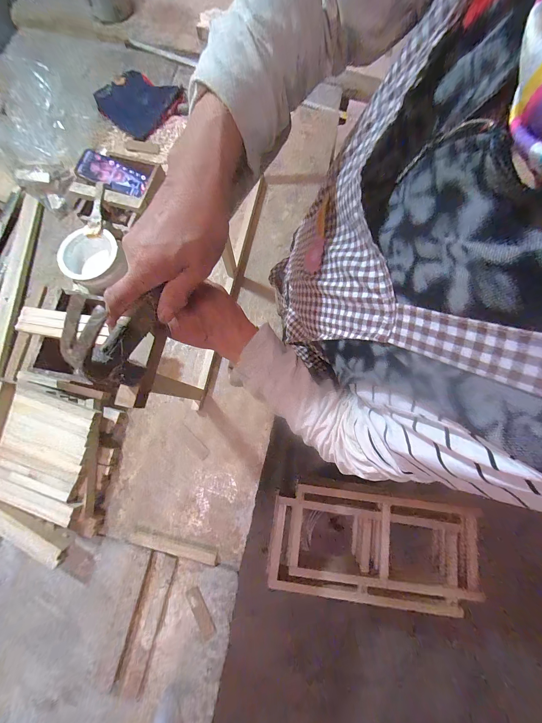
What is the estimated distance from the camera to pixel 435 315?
0.17 metres

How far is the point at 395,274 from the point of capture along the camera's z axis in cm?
18.7

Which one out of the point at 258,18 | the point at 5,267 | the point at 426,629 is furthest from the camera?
the point at 426,629

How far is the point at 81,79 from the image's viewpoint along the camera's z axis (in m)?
0.82

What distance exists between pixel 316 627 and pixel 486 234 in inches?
65.58

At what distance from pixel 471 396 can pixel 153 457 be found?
57.2 centimetres

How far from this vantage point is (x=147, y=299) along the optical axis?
0.23m

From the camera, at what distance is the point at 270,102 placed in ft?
0.68

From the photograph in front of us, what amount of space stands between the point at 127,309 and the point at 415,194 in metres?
0.25

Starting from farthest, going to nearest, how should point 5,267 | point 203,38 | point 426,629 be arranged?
point 426,629 → point 203,38 → point 5,267

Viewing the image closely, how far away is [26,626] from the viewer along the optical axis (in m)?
0.46

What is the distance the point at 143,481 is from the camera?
527mm

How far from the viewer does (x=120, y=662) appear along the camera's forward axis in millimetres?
451

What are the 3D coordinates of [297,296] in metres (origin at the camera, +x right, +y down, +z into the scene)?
(0.035, -0.086, 0.327)

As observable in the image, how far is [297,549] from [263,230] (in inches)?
41.33

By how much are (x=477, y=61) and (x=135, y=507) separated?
729 mm

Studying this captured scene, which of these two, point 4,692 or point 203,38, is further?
point 203,38

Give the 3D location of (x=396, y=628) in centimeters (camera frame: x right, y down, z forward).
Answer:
(54.0, 114.5, 105.2)

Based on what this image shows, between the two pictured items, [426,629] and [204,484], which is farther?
[426,629]

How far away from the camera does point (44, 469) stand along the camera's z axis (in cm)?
46.3

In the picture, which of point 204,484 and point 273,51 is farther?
point 204,484

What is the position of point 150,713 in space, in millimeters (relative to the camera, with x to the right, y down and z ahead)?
(-212, 623, 434)

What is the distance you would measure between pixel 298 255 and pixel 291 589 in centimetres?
102.0
